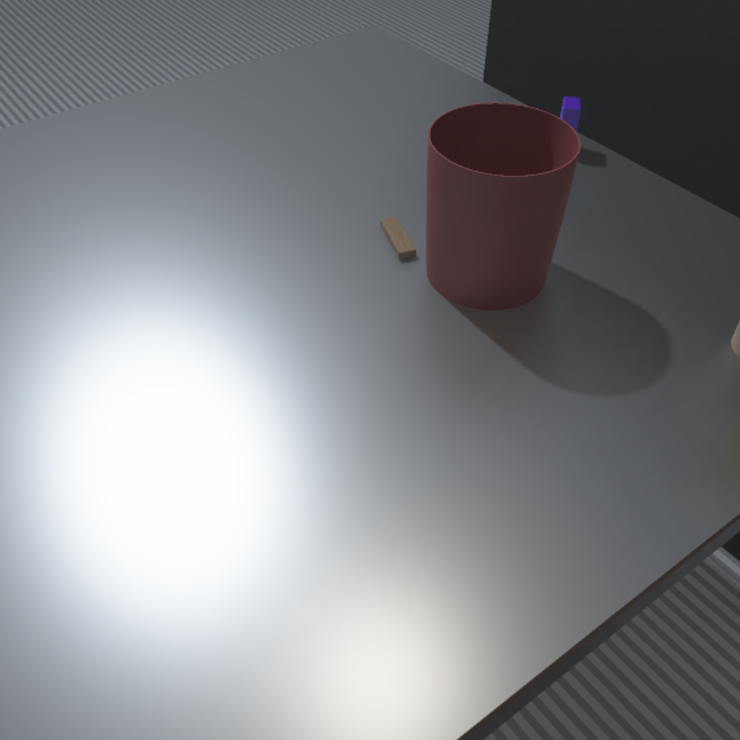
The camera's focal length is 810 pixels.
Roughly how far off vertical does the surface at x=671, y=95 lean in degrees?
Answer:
approx. 0 degrees
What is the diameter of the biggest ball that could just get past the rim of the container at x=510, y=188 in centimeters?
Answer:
approx. 11.1 cm
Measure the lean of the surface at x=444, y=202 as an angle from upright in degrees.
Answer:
approx. 2 degrees
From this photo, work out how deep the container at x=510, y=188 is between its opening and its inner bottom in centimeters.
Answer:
approx. 12.3 cm
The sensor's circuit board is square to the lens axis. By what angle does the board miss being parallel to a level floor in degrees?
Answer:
approx. 46 degrees
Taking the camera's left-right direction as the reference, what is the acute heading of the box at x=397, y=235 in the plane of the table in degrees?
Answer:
approx. 73 degrees
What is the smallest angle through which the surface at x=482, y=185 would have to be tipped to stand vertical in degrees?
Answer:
approx. 1 degree
